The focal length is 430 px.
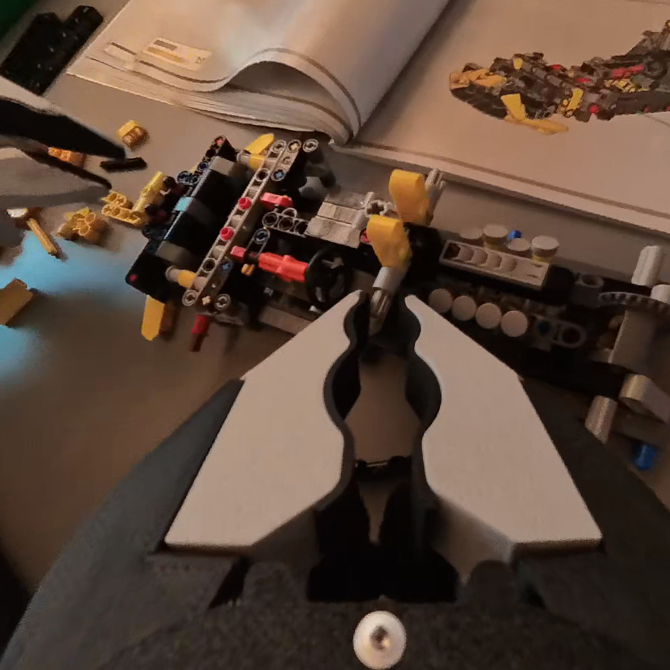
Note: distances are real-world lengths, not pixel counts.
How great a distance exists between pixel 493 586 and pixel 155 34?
40.0 centimetres

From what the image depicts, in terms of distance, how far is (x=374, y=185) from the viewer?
0.693ft

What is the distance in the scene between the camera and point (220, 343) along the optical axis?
0.21 metres

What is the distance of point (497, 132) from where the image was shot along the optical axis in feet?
0.63

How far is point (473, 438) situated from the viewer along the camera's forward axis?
78mm

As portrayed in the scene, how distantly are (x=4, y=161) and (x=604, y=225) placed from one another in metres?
0.22

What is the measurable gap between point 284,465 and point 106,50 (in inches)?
15.27

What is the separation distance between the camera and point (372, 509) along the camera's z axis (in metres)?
0.16

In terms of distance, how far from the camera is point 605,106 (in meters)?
0.18

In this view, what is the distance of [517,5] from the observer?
8.44 inches

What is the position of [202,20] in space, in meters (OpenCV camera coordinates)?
(-0.087, -0.218, 0.321)

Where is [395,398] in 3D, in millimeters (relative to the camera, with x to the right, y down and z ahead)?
(26, 25, 167)

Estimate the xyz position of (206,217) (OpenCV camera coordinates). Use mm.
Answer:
(-55, -52, 206)

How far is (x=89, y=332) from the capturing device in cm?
24.4

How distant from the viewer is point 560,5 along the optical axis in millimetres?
205
